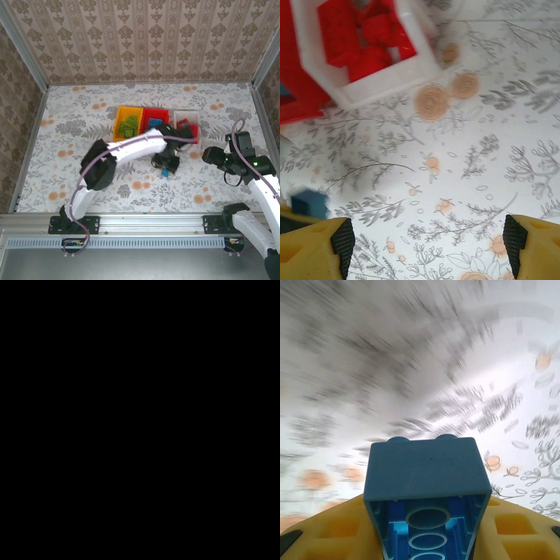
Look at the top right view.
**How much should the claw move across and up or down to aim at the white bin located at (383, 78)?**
Left by 1.7 inches, up by 1.2 inches.

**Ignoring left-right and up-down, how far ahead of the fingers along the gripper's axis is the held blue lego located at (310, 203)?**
About 3.7 inches.

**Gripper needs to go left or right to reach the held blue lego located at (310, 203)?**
Left.

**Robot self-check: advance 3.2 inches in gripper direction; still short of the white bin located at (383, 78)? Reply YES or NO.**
YES.

